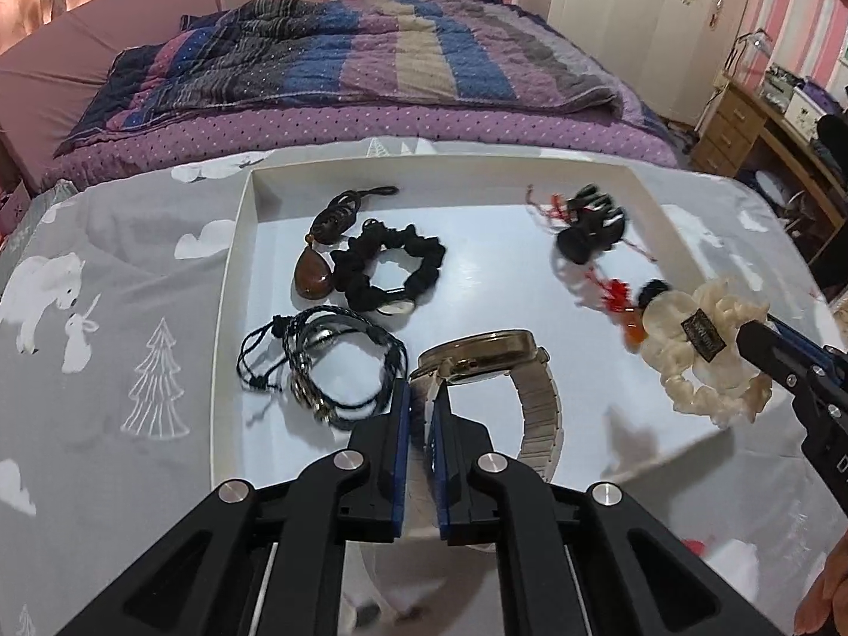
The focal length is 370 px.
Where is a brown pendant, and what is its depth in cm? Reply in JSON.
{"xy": [313, 277], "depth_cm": 21.8}
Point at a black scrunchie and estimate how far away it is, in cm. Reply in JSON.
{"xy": [390, 271], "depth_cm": 23.7}
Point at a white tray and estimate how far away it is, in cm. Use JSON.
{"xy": [237, 253], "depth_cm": 20.6}
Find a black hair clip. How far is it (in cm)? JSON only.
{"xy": [590, 227], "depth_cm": 23.6}
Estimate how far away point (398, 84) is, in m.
0.88
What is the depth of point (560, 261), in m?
0.26
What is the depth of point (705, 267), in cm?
27.2
